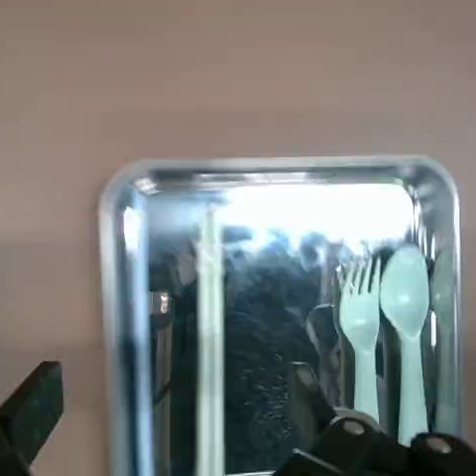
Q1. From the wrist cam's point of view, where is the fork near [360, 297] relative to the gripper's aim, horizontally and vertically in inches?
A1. Jog 4 inches right and 0 inches up.

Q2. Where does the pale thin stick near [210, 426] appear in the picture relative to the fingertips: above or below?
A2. The pale thin stick near [210, 426] appears below the fingertips in the picture.

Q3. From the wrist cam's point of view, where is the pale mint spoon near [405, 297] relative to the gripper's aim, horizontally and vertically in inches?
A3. Jog 5 inches right and 0 inches up.

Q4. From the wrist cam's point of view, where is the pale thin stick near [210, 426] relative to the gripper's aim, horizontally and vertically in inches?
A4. Jog 1 inch right and 3 inches down.

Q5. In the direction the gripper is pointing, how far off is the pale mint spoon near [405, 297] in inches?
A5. 3 inches ahead.

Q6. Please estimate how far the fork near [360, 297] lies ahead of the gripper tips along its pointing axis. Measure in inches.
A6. Roughly 3 inches ahead of the tips.

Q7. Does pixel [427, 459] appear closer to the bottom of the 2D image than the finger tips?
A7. Yes.

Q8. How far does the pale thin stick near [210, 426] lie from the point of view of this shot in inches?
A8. 9 inches.

